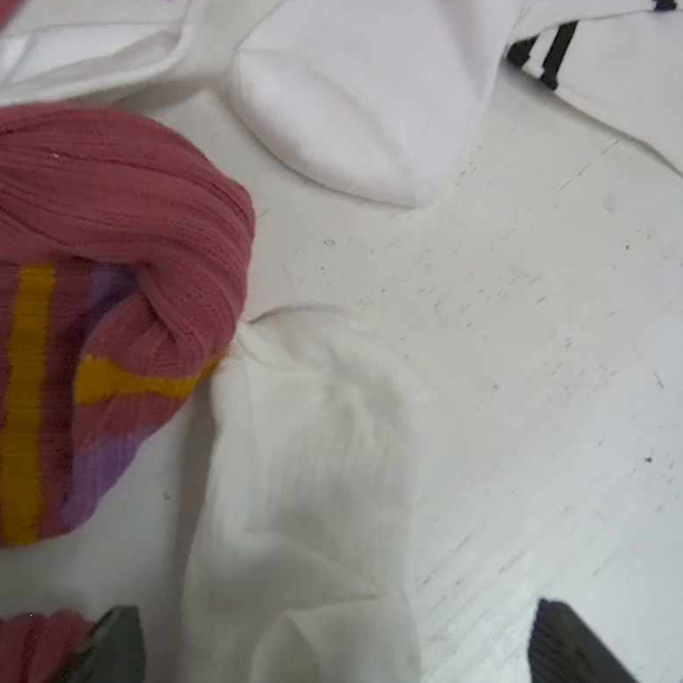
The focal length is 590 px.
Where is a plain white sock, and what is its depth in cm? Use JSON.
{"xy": [309, 513], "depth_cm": 16.1}
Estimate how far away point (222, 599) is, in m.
0.143
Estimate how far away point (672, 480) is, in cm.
17.8
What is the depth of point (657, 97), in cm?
21.2
